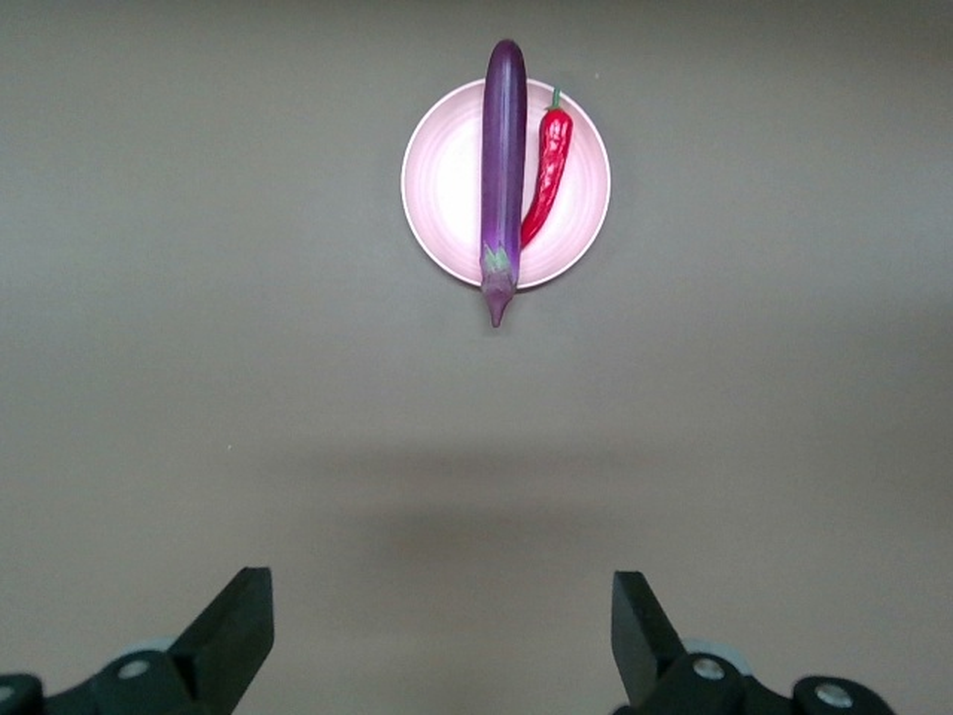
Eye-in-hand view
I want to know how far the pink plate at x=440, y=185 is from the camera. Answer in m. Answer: I'd say 0.558 meters.
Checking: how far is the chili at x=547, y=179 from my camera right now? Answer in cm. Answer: Depth: 54.5 centimeters.
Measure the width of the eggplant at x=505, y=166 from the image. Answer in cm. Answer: I'd estimate 3.7 centimeters.
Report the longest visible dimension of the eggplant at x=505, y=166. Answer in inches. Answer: close to 9.7 inches
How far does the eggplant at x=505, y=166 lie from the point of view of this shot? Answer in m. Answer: Around 0.503 meters.
